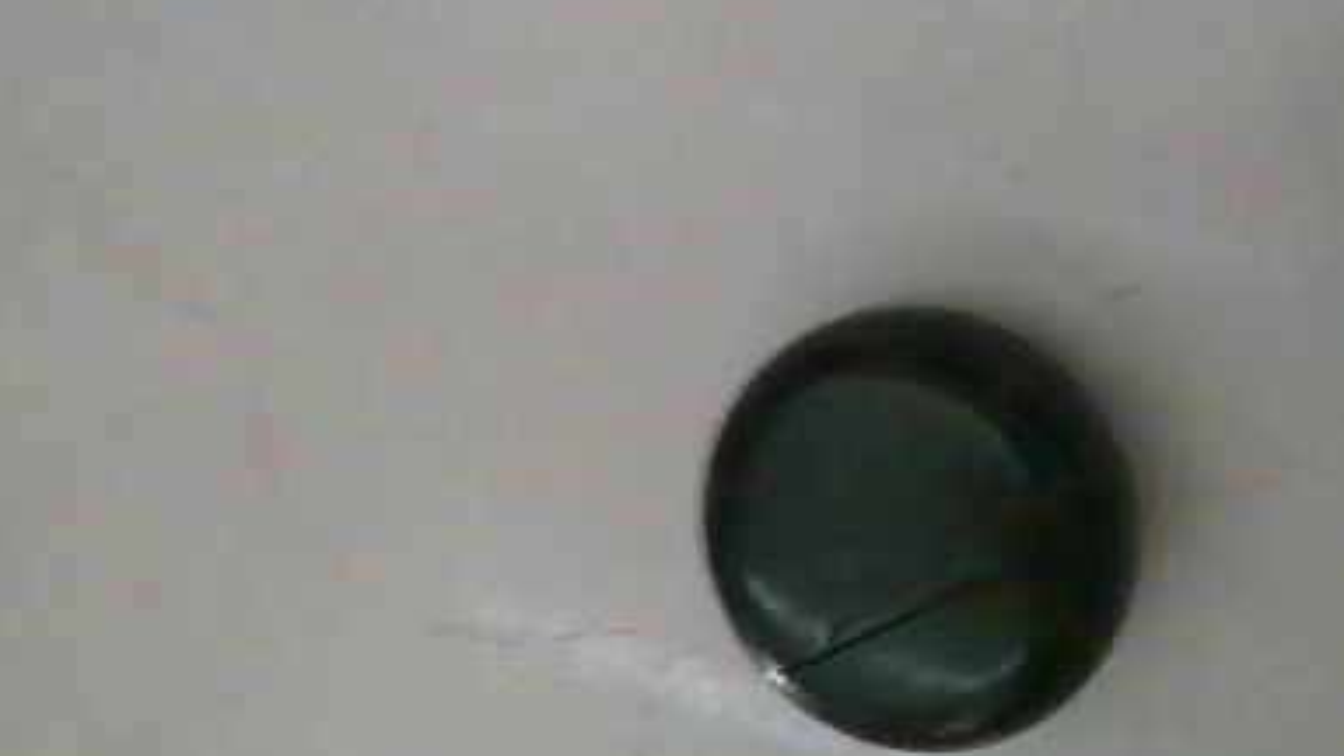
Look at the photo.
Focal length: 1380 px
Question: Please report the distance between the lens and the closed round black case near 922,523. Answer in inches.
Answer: Approx. 5.7 inches.

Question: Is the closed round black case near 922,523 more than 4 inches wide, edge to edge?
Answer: No.

